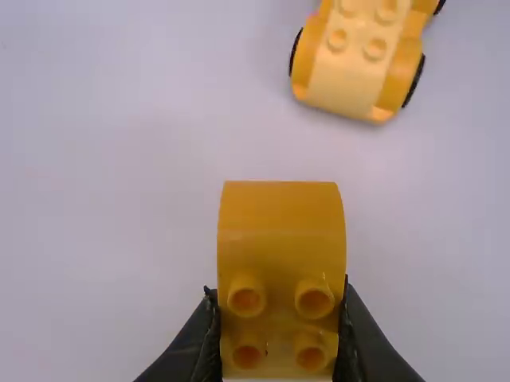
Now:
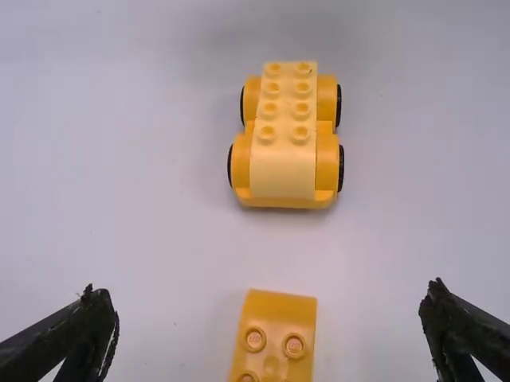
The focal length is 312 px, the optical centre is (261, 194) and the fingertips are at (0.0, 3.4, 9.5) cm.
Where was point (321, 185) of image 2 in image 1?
[383, 103]
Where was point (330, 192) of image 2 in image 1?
[390, 112]
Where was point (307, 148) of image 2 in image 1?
[378, 66]
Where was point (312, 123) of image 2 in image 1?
[396, 31]
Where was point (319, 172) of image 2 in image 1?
[385, 91]
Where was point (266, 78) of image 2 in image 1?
out of view
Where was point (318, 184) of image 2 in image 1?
[379, 103]
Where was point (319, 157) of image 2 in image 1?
[389, 75]
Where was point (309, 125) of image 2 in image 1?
[391, 35]
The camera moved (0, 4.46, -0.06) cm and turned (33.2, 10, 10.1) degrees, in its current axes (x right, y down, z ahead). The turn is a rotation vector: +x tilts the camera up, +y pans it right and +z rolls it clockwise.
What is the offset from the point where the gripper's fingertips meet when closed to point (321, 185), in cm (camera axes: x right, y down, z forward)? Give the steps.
Same point in image 1: (383, 103)
Lens distortion: small
Without the rotation = (383, 103) rotated by (-33.2, -10, -10.1) degrees = (321, 274)
Shift in y = 274 - 185 = 89 px
Pixels from centre = 274 - 194 = 80 px
Depth = (focal length × move down - pixels from centre × move ahead) / shift = (312 × 4.46 - 80 × (-0.06)) / 89 = (1391.52 - (-4.8)) / 89 = 1396.32 / 89 = 15.7 cm
Right of the camera = (x - centre x) × depth / focal length = (321 - 261) × 15.7 / 312 = 3.0 cm
Down from the camera = (y - centre y) × depth / focal length = (185 - 194) × 15.7 / 312 = -0.5 cm
Offset = (right, down, depth) - fingertips = (3.0, -0.5, 15.7) - (0.0, 3.4, 9.5) = (3.0, -3.9, 6.2) cm
Between the fingers? no
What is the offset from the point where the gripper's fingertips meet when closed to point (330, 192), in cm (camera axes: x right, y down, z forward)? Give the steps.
Same point in image 1: (390, 112)
Lens distortion: small
Without the rotation = (390, 112) rotated by (-33.2, -10, -10.1) degrees = (330, 281)
Shift in y = 281 - 192 = 89 px
Pixels from centre = 281 - 194 = 87 px
Depth = (focal length × move down - pixels from centre × move ahead) / shift = (312 × 4.46 - 87 × (-0.06)) / 89 = (1391.52 - (-5.22)) / 89 = 1396.74 / 89 = 15.7 cm
Right of the camera = (x - centre x) × depth / focal length = (330 - 261) × 15.7 / 312 = 3.5 cm
Down from the camera = (y - centre y) × depth / focal length = (192 - 194) × 15.7 / 312 = -0.1 cm
Offset = (right, down, depth) - fingertips = (3.5, -0.1, 15.7) - (0.0, 3.4, 9.5) = (3.5, -3.5, 6.2) cm
Between the fingers? no
